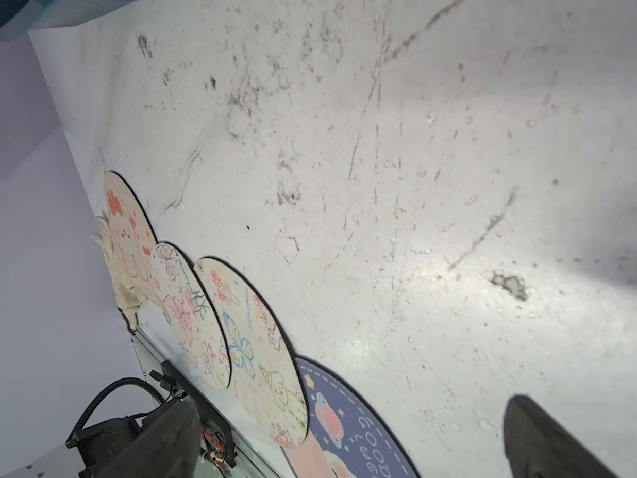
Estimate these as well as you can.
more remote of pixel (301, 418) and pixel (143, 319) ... pixel (143, 319)
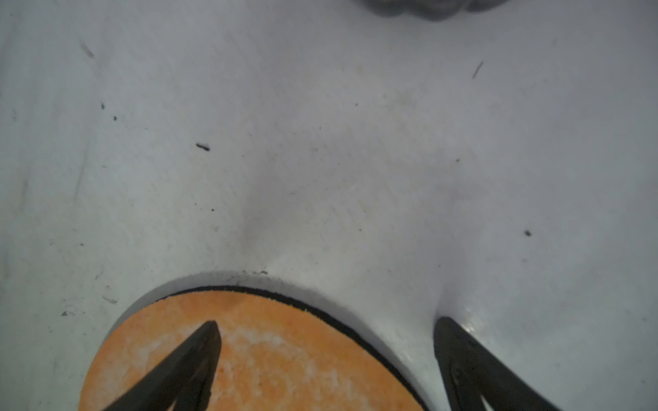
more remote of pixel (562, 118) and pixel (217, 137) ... pixel (217, 137)
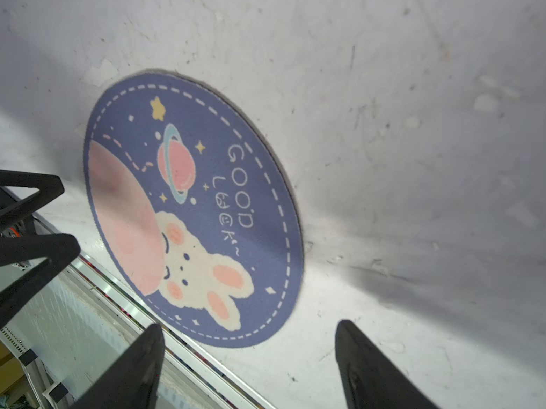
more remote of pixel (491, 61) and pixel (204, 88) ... pixel (204, 88)
